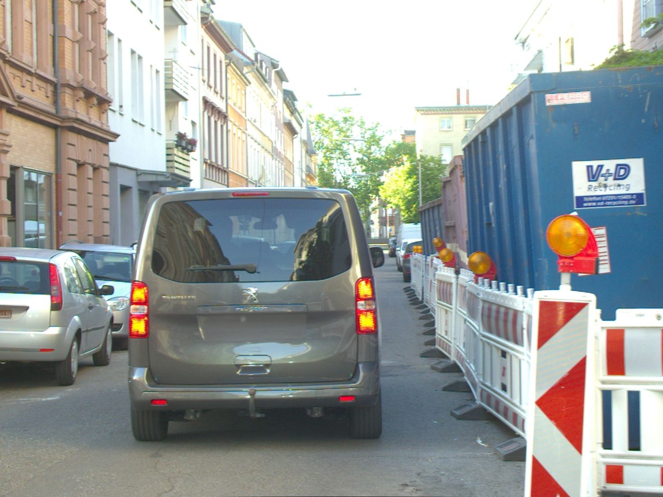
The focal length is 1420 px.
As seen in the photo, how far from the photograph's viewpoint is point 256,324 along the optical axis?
9.78 meters

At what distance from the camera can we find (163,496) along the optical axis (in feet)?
27.2

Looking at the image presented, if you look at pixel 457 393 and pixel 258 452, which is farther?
pixel 457 393

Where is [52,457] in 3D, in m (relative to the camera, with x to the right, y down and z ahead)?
(-1.95, 1.45, 9.92)

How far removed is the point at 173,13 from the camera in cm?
4681

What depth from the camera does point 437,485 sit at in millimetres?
8726

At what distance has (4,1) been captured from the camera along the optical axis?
25.8m

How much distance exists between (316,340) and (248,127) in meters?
64.2

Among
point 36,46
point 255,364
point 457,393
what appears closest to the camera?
point 255,364

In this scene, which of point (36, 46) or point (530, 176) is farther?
point (36, 46)

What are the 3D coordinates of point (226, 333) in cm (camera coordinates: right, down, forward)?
(-72, 57, 971)

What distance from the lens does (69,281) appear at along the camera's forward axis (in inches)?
604

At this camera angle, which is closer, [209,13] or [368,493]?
[368,493]

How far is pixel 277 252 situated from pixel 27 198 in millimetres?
19154

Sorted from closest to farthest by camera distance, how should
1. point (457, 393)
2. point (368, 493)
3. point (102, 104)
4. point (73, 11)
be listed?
point (368, 493)
point (457, 393)
point (73, 11)
point (102, 104)

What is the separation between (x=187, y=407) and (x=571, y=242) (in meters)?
2.85

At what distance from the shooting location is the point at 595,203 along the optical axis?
887 cm

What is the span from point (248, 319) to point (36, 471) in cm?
173

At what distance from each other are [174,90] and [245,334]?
3793 cm

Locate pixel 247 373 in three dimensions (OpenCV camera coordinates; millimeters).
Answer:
(-577, 857, 9766)

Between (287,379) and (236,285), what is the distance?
728 millimetres

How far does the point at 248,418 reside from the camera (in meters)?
9.75

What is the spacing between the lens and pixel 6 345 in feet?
48.8
